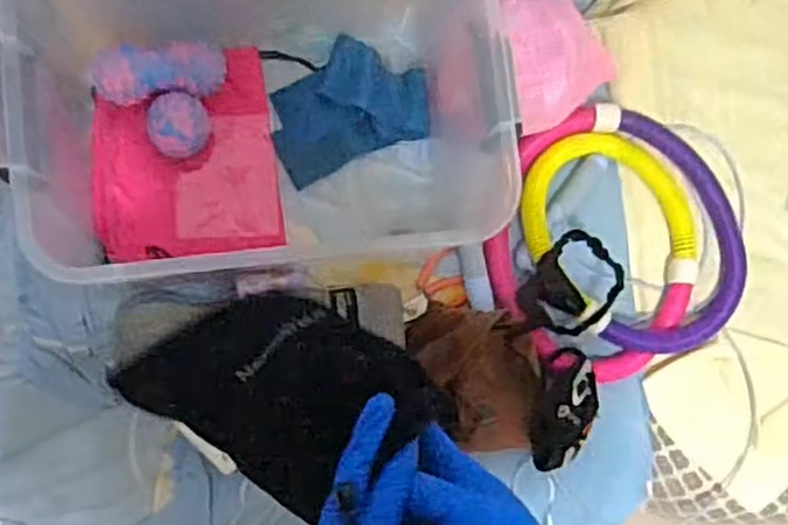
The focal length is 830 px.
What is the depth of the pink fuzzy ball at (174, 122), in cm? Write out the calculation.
Edges: (178, 90), (178, 162)
True size ≈ 8.0 cm
Size in pixels = 162 - 90 = 72 px
Distance from the camera = focal length · true size / size in pixels = 830 · 8.0 / 72 = 92.2 cm
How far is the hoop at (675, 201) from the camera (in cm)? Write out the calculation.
Edges: (521, 141), (736, 309)
True size ≈ 32.5 cm
Size in pixels = √((736 - 521)² + (309 - 141)²) = 273 px
Distance from the camera = focal length · true size / size in pixels = 830 · 32.5 / 273 = 98.8 cm
